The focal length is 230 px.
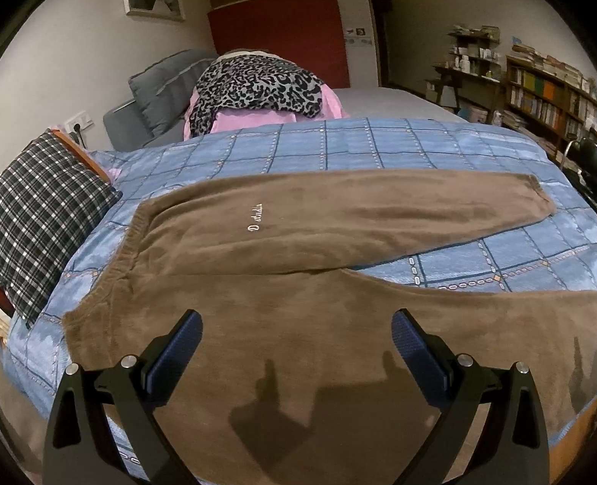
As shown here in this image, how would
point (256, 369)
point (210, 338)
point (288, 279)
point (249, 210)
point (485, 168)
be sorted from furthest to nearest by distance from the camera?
1. point (485, 168)
2. point (249, 210)
3. point (288, 279)
4. point (210, 338)
5. point (256, 369)

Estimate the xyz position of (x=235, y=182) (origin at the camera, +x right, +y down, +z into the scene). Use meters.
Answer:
(-0.125, -0.121, 0.447)

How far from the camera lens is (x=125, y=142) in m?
0.937

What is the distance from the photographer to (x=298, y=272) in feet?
0.913

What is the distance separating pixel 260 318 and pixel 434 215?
0.984 ft

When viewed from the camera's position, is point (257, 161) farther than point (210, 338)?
Yes

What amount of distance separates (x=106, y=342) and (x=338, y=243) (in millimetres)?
327

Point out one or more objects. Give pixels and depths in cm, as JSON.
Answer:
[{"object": "bed", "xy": [374, 149], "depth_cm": 54.0}, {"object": "brown pants", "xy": [297, 240], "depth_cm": 29.7}]

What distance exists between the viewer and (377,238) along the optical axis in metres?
0.293

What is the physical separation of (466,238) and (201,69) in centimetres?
224.3

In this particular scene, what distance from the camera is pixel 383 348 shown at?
0.197 metres

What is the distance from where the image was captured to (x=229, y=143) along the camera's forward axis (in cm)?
61.8

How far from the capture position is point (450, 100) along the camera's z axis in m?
2.463

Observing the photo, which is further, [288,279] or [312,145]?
[312,145]

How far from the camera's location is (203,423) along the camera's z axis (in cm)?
15.1

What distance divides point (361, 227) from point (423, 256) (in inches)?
3.78

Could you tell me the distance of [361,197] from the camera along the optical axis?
381 mm

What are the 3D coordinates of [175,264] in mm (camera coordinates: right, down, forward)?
(-177, 31, 304)
